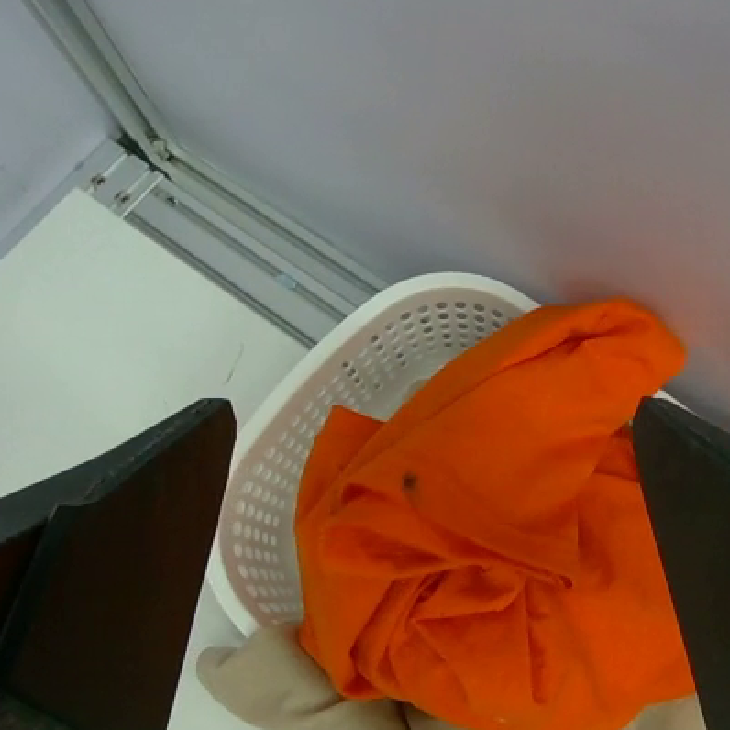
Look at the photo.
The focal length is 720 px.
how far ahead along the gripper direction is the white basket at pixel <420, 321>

21.2 cm

